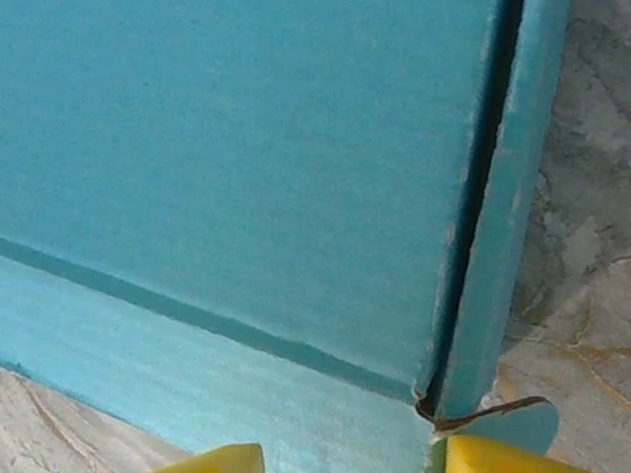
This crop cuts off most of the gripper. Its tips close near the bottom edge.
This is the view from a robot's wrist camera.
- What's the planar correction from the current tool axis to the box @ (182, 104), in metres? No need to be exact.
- left 0.03 metres, then up 0.05 metres
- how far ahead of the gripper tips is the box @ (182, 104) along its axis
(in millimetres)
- 33 millimetres
